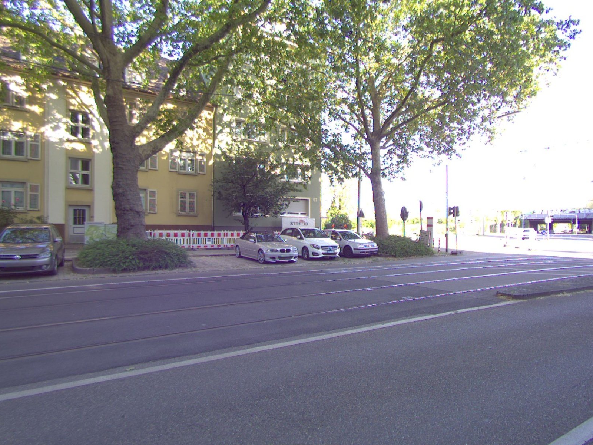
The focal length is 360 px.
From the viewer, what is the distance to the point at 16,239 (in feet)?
37.0

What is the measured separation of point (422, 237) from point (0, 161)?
25.1 metres

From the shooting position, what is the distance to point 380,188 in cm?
2275

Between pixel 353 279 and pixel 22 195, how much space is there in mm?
22046

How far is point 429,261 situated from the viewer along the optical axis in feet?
47.0

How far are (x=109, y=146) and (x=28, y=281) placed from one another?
6.16 metres

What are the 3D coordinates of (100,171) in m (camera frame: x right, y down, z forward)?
(-12.75, -3.18, 24.08)

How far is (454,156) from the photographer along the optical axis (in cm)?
2317

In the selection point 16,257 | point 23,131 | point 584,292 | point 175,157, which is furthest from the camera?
point 175,157

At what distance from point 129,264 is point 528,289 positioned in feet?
39.0

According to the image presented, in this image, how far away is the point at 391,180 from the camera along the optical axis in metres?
26.5

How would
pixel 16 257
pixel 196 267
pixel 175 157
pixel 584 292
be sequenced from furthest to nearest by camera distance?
pixel 175 157 → pixel 196 267 → pixel 16 257 → pixel 584 292

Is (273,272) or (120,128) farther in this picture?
(120,128)

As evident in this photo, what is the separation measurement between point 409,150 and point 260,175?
10.9 m

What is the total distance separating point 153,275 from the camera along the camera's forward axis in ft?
34.6

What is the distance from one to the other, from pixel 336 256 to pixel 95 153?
17063 mm

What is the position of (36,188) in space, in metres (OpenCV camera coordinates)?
(-15.71, -1.96, 22.39)

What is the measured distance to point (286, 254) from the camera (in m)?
16.0

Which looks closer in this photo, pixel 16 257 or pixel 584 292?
pixel 584 292

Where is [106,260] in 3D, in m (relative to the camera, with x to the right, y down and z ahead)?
(-6.46, 1.23, 12.57)

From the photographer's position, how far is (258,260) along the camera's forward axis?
15.9 m

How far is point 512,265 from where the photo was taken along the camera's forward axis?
43.7 feet

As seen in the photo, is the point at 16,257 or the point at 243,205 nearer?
the point at 16,257
